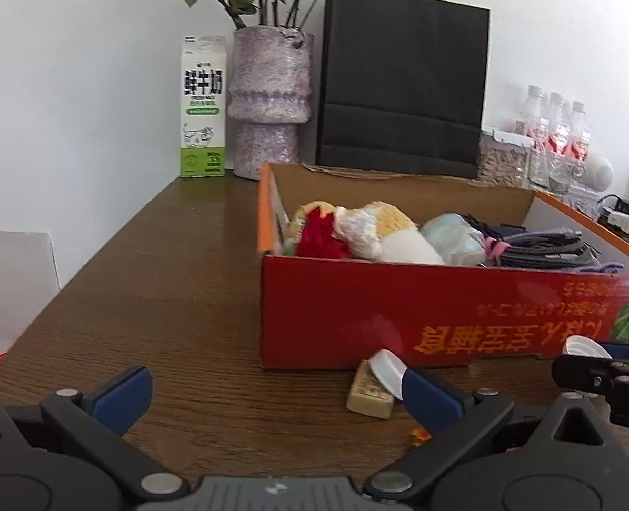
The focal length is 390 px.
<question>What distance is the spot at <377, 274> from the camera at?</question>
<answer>188 millimeters</answer>
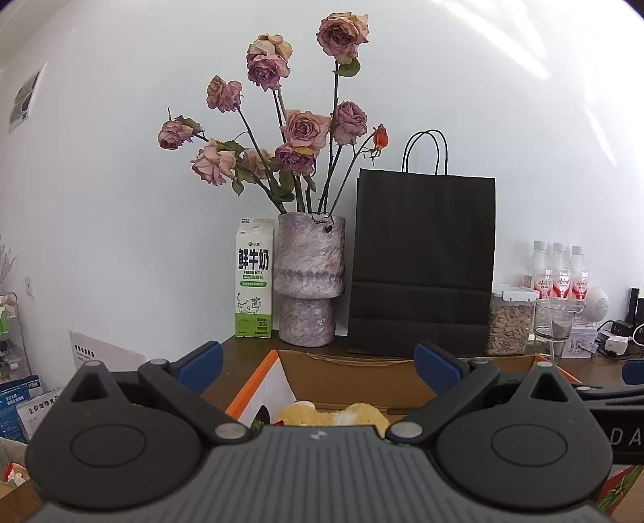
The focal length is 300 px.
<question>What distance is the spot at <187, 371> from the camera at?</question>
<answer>103 millimeters</answer>
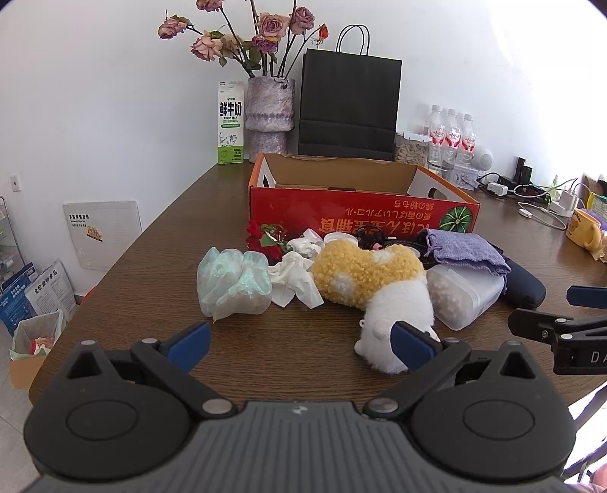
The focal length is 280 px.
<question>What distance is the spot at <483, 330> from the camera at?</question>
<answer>234 millimeters</answer>
